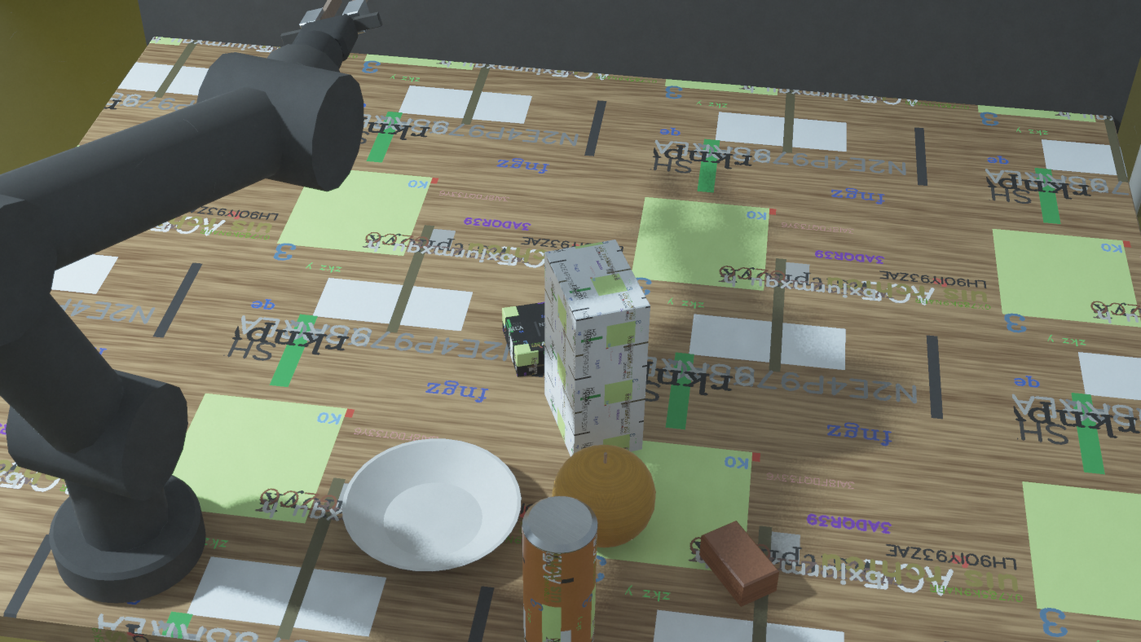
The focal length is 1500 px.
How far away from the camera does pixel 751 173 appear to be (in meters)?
1.604

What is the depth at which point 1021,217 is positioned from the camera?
1.549 metres

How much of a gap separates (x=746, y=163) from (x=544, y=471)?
1.660 feet

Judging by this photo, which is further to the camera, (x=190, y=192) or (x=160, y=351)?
(x=160, y=351)

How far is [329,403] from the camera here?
1329mm

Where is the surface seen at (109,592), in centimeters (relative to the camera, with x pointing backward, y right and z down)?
(-114.5, -35.2, 20.8)

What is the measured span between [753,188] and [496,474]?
1.655 ft

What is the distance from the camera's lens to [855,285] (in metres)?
1.462

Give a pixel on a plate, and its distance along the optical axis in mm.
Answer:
(431,504), 1233 mm

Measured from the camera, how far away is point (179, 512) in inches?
46.55

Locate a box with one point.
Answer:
[595,346]

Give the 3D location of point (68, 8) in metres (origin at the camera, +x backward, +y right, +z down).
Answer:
(-3.094, -1.037, -0.646)

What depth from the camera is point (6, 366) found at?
953mm

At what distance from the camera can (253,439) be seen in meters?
1.294

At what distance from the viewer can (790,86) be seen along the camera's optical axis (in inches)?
68.15

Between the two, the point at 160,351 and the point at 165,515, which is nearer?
the point at 165,515

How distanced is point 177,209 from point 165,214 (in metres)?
0.011

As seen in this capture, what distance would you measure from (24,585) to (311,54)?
47.1 centimetres

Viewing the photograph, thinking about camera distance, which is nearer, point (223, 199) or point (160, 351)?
point (160, 351)
